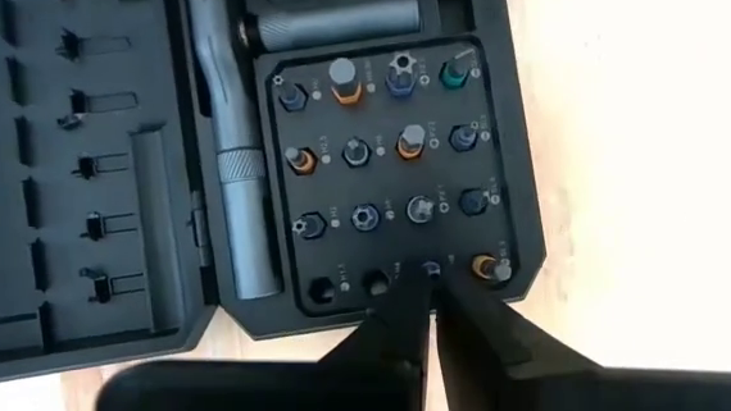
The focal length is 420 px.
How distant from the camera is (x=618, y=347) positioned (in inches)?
5.02

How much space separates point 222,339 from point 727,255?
6.42 inches

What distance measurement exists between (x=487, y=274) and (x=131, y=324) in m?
0.100

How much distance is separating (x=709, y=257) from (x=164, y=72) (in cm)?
17.6

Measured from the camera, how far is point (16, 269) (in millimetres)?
115

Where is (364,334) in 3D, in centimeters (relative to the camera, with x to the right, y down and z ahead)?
(0.0, 2.1, 6.7)

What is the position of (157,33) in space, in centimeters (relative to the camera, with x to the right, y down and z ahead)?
(-5.9, -4.9, 12.1)

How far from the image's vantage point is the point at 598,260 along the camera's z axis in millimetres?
128

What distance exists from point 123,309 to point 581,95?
5.92 inches

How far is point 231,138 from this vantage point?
11.3cm

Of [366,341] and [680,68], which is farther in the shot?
[680,68]

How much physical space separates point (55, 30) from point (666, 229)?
189 mm

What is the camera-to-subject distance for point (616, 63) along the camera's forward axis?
0.128 meters

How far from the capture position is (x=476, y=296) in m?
0.082

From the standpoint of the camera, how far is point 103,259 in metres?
0.119

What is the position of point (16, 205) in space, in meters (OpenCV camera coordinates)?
(-0.095, 0.000, 0.116)

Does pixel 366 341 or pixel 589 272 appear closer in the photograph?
pixel 366 341

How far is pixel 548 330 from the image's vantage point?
0.128 meters

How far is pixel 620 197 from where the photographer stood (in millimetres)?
128

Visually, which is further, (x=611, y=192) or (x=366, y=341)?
(x=611, y=192)
